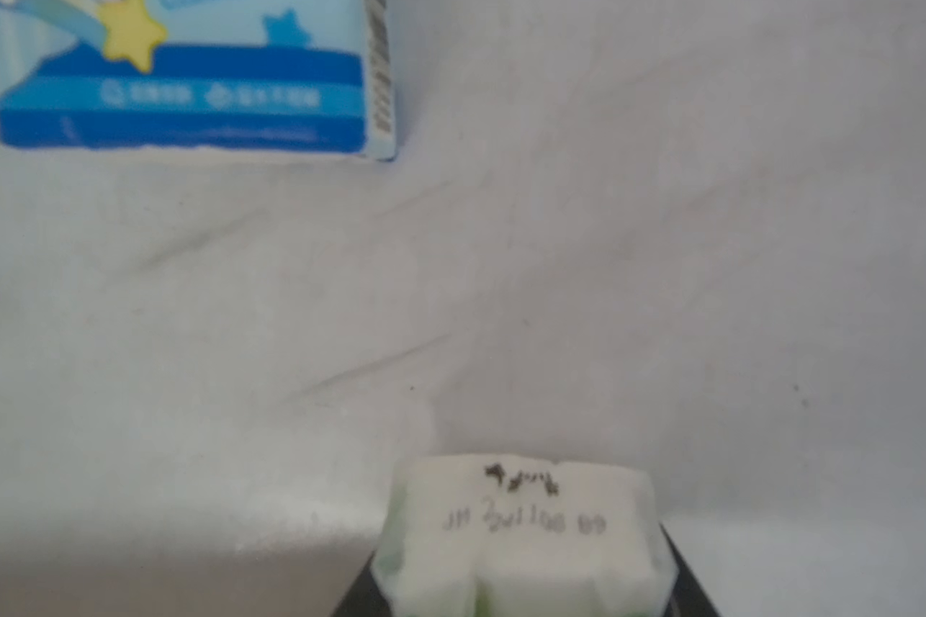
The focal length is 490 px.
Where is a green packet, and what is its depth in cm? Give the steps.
Position in the image: (522, 568)
Edge pixels: (373, 573), (676, 573)
Span in pixels = 676 - 373 = 303 px
True span ≈ 4.4 cm
Distance from the camera = focal length * true span / span in pixels = 490 * 4.4 / 303 = 7.1 cm
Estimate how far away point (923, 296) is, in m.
0.09
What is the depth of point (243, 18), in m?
0.06
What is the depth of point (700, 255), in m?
0.09
